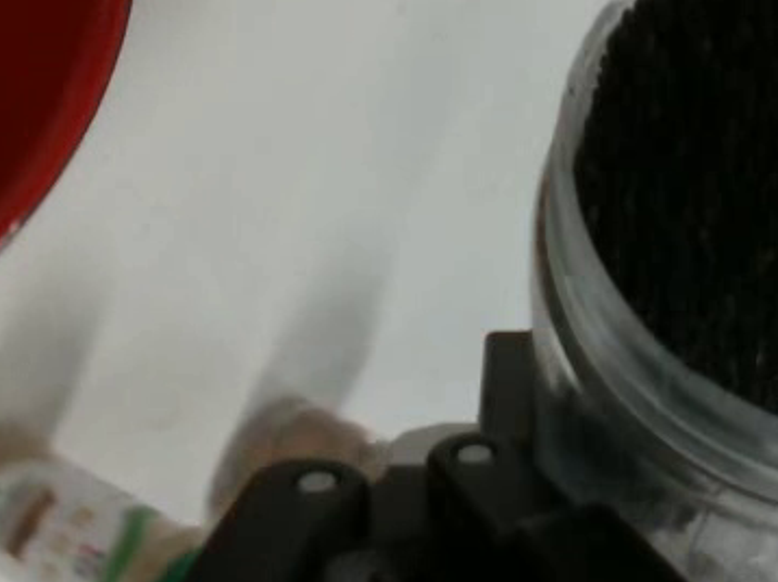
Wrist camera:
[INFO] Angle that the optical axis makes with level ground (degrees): 30
